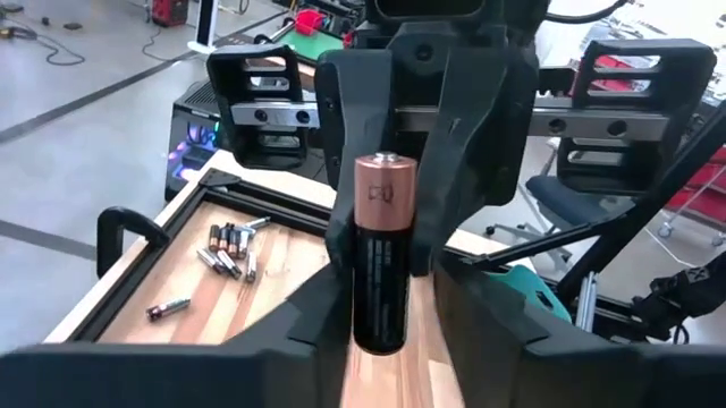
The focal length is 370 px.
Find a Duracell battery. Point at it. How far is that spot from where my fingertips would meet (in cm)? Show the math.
Where the fingertips would meet: pixel (399, 271), depth ≈ 11.0 cm
Duracell battery: pixel (383, 169), depth ≈ 7.9 cm
Ahead = object depth − fingertip depth = 7.9 − 11.0 = -3.1 cm
Right of the fingertips ≈ -0.6 cm
Down from the fingertips ≈ -2.7 cm
Straight-line distance = √(ahead² + right² + down²) = √((-3.1)² + (-0.6)² + (-2.7)²) = 4.2 cm
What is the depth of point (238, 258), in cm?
56.2
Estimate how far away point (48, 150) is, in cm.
184.9
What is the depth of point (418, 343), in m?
0.553
